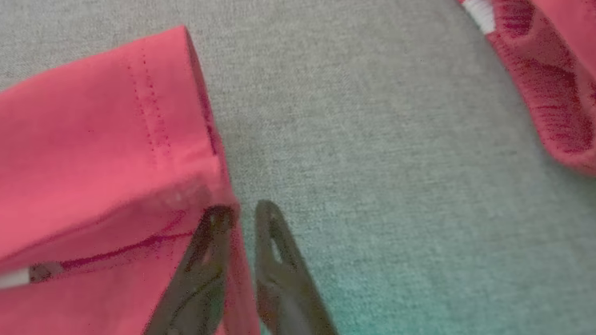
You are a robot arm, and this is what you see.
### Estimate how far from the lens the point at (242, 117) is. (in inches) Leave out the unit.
5.4

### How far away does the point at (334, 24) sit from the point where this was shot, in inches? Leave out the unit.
6.4

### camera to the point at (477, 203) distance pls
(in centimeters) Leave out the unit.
12.8

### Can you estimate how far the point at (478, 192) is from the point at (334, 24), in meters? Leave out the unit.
0.083

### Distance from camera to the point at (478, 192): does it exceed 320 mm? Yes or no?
No

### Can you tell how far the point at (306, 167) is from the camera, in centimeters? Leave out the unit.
13.0

